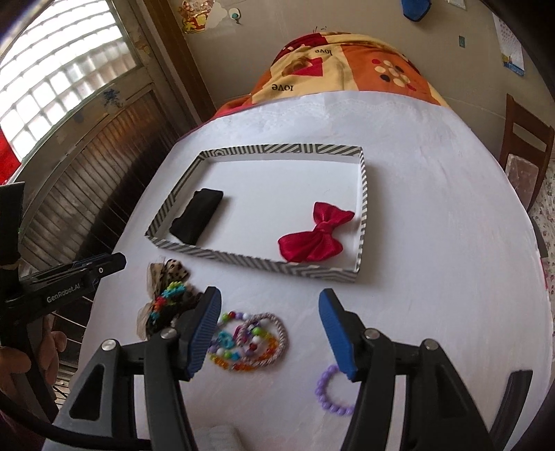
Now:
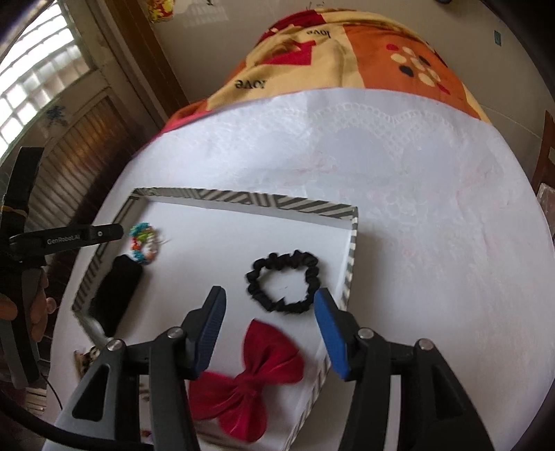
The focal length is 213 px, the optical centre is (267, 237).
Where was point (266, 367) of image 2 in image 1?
[331, 218]
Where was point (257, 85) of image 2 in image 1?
[287, 88]
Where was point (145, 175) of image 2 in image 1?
[206, 145]
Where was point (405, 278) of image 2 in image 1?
[393, 183]
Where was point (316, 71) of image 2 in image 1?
[327, 80]
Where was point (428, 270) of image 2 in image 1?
[406, 180]
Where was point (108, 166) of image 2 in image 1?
[151, 147]
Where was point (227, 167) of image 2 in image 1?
[276, 136]
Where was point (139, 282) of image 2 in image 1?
[217, 206]
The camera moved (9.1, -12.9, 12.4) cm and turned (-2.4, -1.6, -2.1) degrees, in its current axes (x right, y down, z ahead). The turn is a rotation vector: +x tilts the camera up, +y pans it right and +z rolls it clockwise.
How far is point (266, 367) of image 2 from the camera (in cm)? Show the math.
In image 1: (331, 218)
Lens distortion: too large to triangulate
Estimated depth ≈ 13.8 cm
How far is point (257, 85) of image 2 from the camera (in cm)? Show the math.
In image 1: (287, 88)
Lens distortion: too large to triangulate
Estimated depth ≈ 29.1 cm
